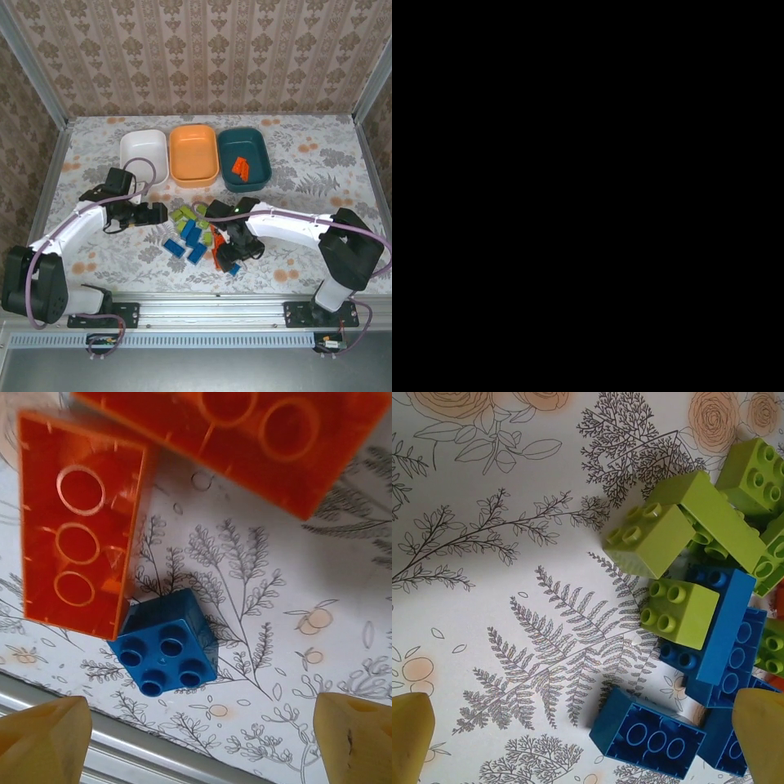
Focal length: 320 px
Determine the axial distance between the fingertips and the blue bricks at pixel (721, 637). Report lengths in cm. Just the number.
7.3
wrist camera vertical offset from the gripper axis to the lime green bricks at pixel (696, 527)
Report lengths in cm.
up 2.8
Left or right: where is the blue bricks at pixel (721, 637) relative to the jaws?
right
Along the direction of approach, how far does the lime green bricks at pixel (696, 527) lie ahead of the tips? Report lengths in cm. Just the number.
9.4
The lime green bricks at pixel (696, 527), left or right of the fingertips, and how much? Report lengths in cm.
right 6.1
